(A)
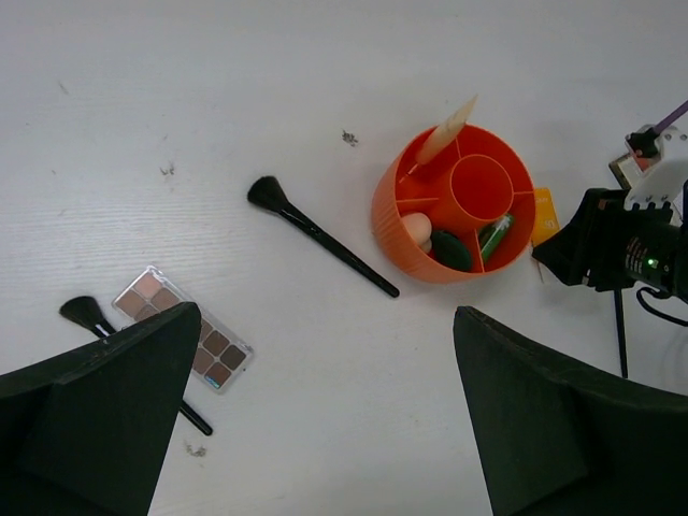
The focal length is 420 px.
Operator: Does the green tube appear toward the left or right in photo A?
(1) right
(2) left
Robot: 1
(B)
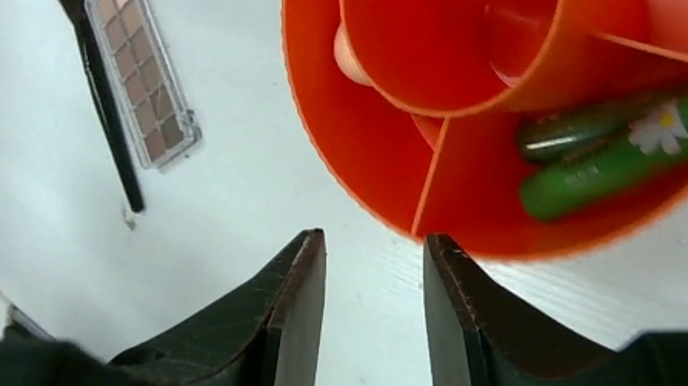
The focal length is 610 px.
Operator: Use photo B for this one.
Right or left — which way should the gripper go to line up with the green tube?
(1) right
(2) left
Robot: 1
